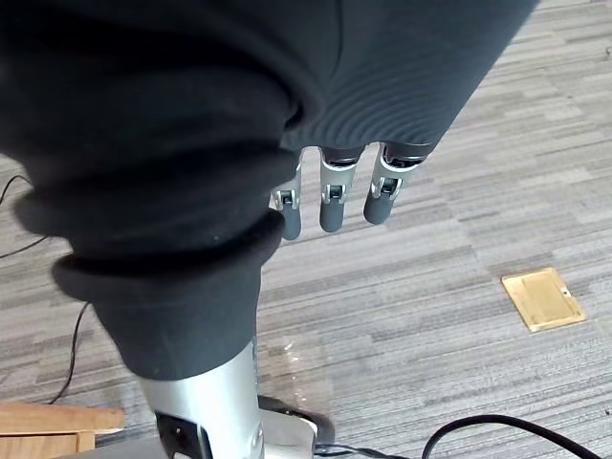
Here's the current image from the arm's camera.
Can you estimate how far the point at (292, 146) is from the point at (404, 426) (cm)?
55

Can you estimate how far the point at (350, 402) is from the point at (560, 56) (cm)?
125

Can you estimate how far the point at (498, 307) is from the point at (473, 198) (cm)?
27

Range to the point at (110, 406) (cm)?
54

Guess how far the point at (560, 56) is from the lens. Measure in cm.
93

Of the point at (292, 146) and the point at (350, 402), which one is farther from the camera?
point at (350, 402)

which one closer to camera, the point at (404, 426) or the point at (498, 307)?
point at (404, 426)

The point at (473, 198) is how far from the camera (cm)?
70

